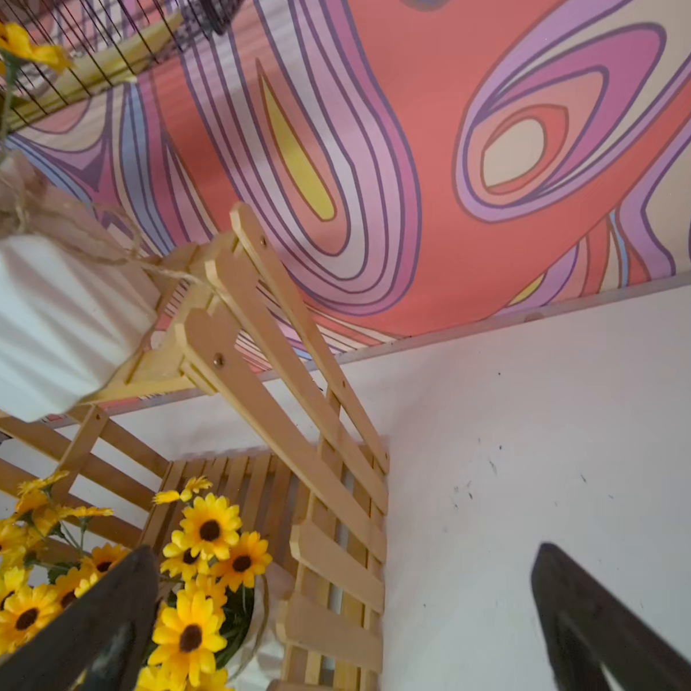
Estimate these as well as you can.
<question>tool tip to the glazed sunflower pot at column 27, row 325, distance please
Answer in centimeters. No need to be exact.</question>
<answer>Distance is 16 centimeters.</answer>
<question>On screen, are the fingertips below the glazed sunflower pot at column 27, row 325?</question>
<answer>Yes.</answer>
